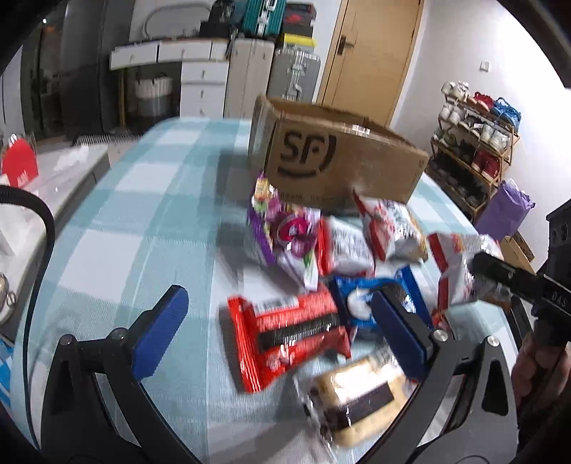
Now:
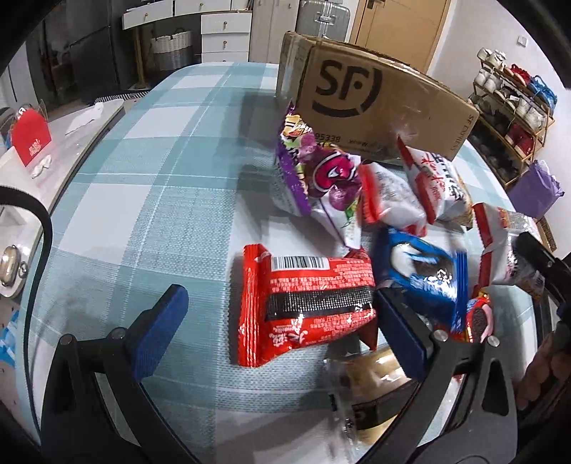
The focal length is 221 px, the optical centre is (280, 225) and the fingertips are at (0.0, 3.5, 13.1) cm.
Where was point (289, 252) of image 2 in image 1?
[263, 296]
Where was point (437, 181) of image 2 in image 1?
[387, 226]
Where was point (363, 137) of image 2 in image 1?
[321, 193]
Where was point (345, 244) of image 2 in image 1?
[305, 286]
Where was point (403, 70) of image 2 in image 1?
[354, 134]
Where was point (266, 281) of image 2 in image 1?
[253, 324]
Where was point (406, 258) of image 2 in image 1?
[360, 302]
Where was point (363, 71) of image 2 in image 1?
[320, 138]
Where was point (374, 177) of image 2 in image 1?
[329, 233]
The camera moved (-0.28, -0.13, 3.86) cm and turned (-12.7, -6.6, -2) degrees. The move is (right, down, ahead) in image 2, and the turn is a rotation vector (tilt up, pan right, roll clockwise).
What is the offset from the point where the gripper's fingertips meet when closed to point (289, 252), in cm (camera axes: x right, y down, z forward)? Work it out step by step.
Match in image 1: (263, 296)
Lens distortion: small
Corrected for the turn = (263, 296) rotated by (12.7, 6.6, 2) degrees = (287, 244)
Parallax in y = 244 - 252 = -8 px, too small to triangulate
Depth ≈ 16.0 cm
Right of the camera = (x - centre x) × depth / focal length = (289 - 280) × 16.0 / 221 = 0.7 cm
Down from the camera = (y - centre y) × depth / focal length = (252 - 225) × 16.0 / 221 = 2.0 cm
From the fingertips = (right, down, depth) - fingertips = (0.7, 2.0, 16.0) - (0.0, 3.5, 13.1) = (0.7, -1.5, 2.9) cm
If I closed now, would that point be between the fingertips? no
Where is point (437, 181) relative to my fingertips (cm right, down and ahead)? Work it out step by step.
Match in image 1: (387, 226)
Lens distortion: too large to triangulate
Depth ≈ 16.8 cm
Right of the camera ≈ 14.9 cm
Down from the camera ≈ -4.2 cm
From the fingertips = (right, down, depth) - fingertips = (14.9, -4.2, 16.8) - (0.0, 3.5, 13.1) = (14.9, -7.7, 3.7) cm
If I closed now, would that point be between the fingertips? no
